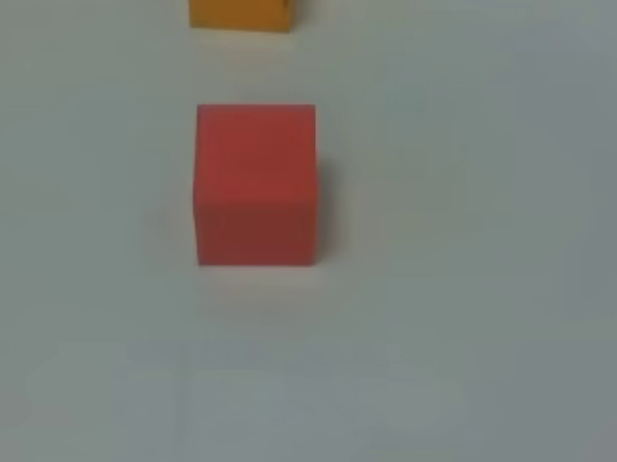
Tell me how far into the scene the red cube at (254, 183) sits, measured from the camera.
Options: 21.0 cm | 39.1 cm | 73.0 cm
39.1 cm
Is the surface at (252, 300) at less than 60 cm from the camera?
Options: Yes | No
Yes
Of the surface at (137, 356) and the surface at (15, 65), which is a longer way from the camera?
Options: the surface at (15, 65) | the surface at (137, 356)
the surface at (15, 65)
Estimate how far from the lens the surface at (220, 262) is.
Options: 41.5 cm | 9.9 cm | 20.3 cm | 85.0 cm
41.5 cm
How far do you reckon the surface at (459, 83) is from the red cube at (254, 183)?
Options: 11.8 cm | 2.7 cm | 1.3 cm | 5.6 cm
11.8 cm
Find the depth of the surface at (459, 83).
Options: 47.3 cm | 75.2 cm
47.3 cm
What's the camera depth reading for the surface at (97, 91)?
Options: 26.2 cm | 46.1 cm
46.1 cm
